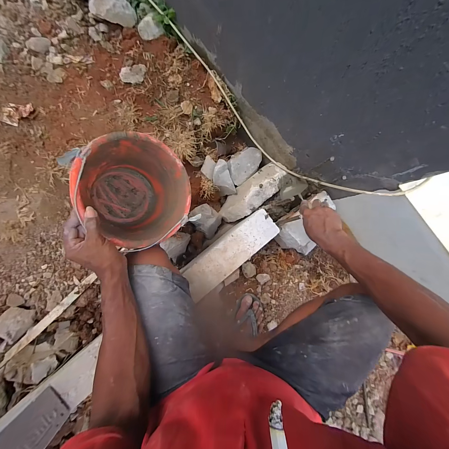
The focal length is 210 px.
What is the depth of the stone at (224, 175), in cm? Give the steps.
Opposite edges: (218, 159), (230, 195)
Physical size ≈ 14.9 cm
Size in pixels = √((230 − 218)² + (195 − 159)²) = 38 px
Depth = focal length × physical size ÷ size in pixels = 210 × 14.9 ÷ 38 = 82.3 cm
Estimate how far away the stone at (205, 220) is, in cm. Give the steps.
Opposite edges: (192, 210), (216, 231)
Physical size ≈ 13.0 cm
Size in pixels = √((216 − 192)² + (231 − 210)²) = 32 px
Depth = focal length × physical size ÷ size in pixels = 210 × 13.0 ÷ 32 = 85.3 cm
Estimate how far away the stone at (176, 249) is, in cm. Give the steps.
Opposite edges: (166, 253), (190, 235)
Physical size ≈ 11.3 cm
Size in pixels = √((190 − 166)² + (253 − 235)²) = 30 px
Depth = focal length × physical size ÷ size in pixels = 210 × 11.3 ÷ 30 = 79.1 cm
